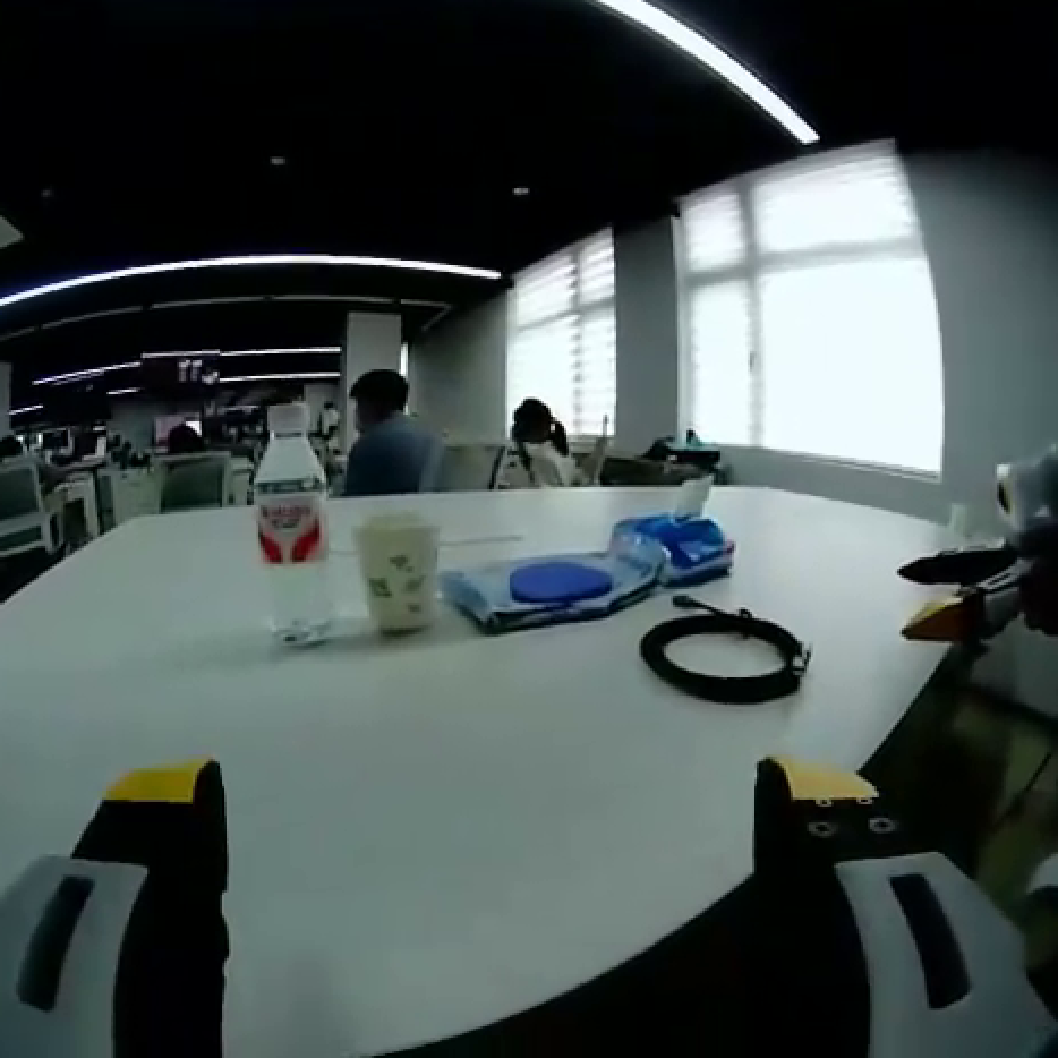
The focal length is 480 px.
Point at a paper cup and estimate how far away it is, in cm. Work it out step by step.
Location: (397, 547)
Edges: (363, 573), (436, 573)
Size in pixels = 436 − 363 = 73 px
True size ≈ 5.6 cm
Distance from the camera = focal length × true size / size in pixels = 480 × 5.6 / 73 = 36.8 cm
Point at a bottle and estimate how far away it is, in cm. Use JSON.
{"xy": [291, 490], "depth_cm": 31.1}
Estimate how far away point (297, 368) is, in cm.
538.4
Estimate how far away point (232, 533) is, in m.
0.78
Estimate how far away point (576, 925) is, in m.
0.12
